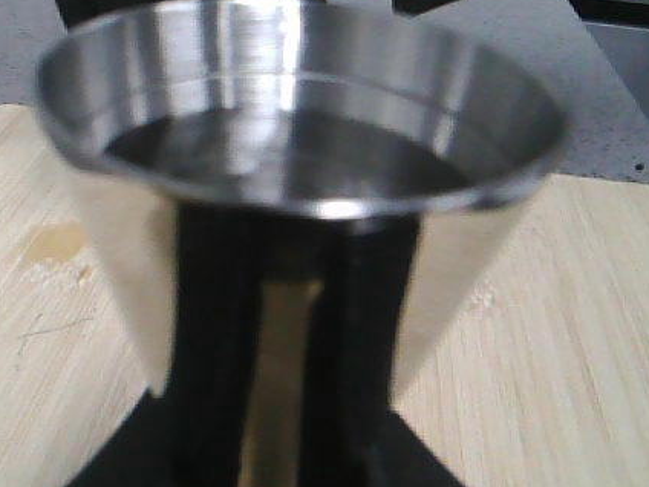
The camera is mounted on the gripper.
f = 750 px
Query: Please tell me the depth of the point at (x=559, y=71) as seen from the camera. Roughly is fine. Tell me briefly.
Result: 45 centimetres from the camera.
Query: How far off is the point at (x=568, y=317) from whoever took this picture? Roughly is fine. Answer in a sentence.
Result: I'd estimate 23 centimetres.
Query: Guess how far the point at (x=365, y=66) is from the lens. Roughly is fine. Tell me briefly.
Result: 9 centimetres or so.
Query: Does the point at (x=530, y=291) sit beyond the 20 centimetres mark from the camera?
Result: Yep
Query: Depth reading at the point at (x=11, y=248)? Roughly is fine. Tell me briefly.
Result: Roughly 23 centimetres from the viewpoint.
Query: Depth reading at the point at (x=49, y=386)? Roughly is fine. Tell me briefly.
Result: Close to 19 centimetres.
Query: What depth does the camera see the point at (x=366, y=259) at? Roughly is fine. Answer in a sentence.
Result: Its depth is about 5 centimetres.
